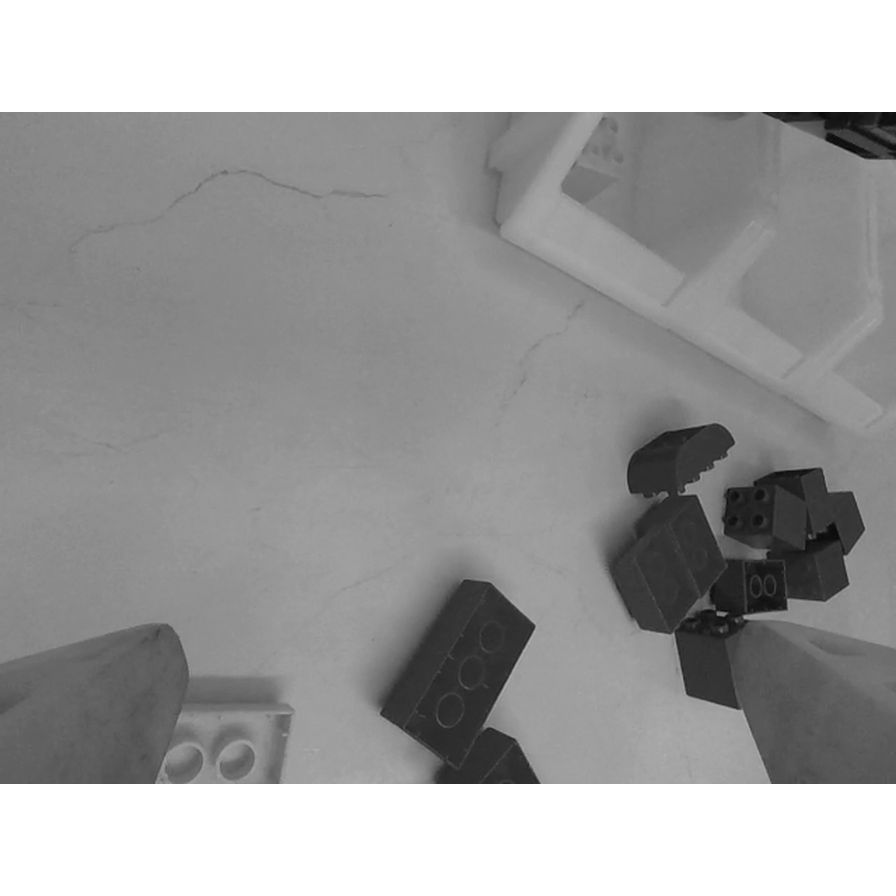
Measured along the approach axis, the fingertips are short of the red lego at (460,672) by 0.084 m.
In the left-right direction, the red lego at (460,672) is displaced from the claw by 0.002 m right.
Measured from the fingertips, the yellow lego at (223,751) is 0.124 m away.
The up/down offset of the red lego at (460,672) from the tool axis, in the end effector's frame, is 0.098 m down.
